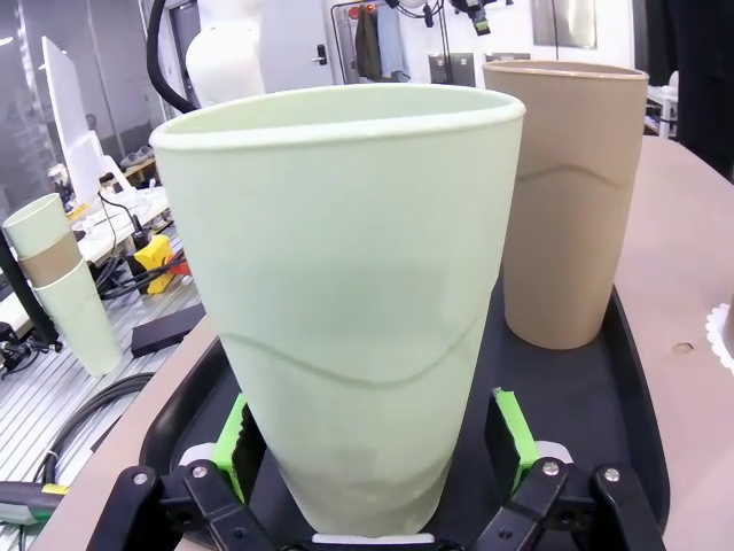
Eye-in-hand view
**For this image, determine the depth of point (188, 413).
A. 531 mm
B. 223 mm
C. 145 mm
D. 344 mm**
B. 223 mm

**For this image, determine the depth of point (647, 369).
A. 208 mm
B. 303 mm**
A. 208 mm

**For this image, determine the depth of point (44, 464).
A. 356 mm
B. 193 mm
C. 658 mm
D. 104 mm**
A. 356 mm

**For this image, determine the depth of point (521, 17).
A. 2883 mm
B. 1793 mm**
A. 2883 mm

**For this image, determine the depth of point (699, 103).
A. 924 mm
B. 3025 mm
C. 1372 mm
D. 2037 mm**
C. 1372 mm

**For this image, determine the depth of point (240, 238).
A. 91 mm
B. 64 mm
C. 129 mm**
B. 64 mm

